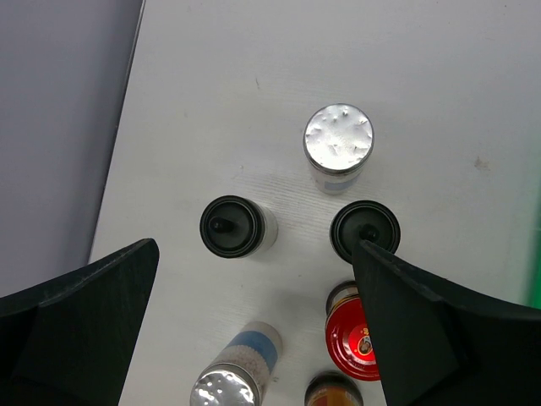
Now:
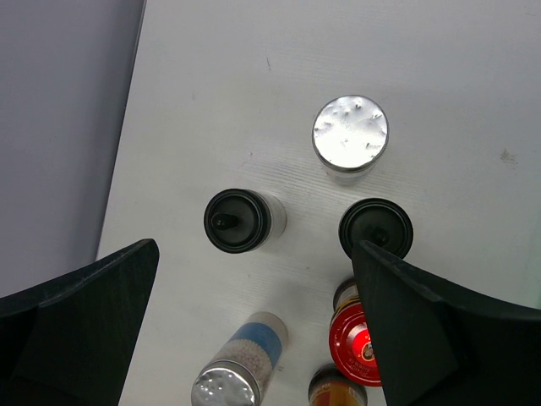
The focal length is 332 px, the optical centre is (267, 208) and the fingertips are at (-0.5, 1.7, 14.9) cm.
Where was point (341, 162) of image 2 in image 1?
[331, 165]
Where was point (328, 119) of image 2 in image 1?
[318, 126]
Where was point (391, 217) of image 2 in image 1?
[380, 219]
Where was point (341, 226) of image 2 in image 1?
[332, 229]
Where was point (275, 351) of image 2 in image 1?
[272, 357]
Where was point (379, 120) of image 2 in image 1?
[365, 126]
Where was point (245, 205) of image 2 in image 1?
[240, 211]
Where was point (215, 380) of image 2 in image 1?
[214, 383]
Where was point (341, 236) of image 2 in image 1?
[332, 239]
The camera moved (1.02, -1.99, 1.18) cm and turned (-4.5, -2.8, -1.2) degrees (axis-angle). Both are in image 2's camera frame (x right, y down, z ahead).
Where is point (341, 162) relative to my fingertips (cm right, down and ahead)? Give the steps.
In image 1: (331, 165)
Lens distortion: small
Corrected for the turn = (331, 165) rotated by (4.5, 2.8, 1.2) degrees = (350, 139)
Parallax in y = 139 - 162 = -23 px
Pixels from centre = 139 - 208 = -69 px
Depth = (focal length × move down - pixels from centre × move ahead) / parallax = (332 × (-1.99) - (-69) × 1.18) / (-23) = (-660.68 - (-81.42)) / (-23) = -579.26 / (-23) = 25.2 cm
Right of the camera = (x - centre x) × depth / focal length = (341 - 267) × 25.2 / 332 = 5.6 cm
Down from the camera = (y - centre y) × depth / focal length = (162 - 208) × 25.2 / 332 = -3.5 cm
From the fingertips = (right, down, depth) - fingertips = (5.6, -3.5, 25.2) - (-0.5, 1.7, 14.9) = (6.1, -5.2, 10.3) cm
Between the fingers? no
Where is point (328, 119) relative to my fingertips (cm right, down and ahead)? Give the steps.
In image 1: (318, 126)
Lens distortion: small
Corrected for the turn = (318, 126) rotated by (4.5, 2.8, 1.2) degrees = (338, 98)
Parallax in y = 98 - 119 = -21 px
Pixels from centre = 98 - 208 = -110 px
Depth = (focal length × move down - pixels from centre × move ahead) / parallax = (332 × (-1.99) - (-110) × 1.18) / (-21) = (-660.68 - (-129.8)) / (-21) = -530.88 / (-21) = 25.3 cm
Right of the camera = (x - centre x) × depth / focal length = (328 - 267) × 25.3 / 332 = 4.6 cm
Down from the camera = (y - centre y) × depth / focal length = (119 - 208) × 25.3 / 332 = -6.8 cm
From the fingertips = (right, down, depth) - fingertips = (4.6, -6.8, 25.3) - (-0.5, 1.7, 14.9) = (5.1, -8.5, 10.4) cm
Between the fingers? no
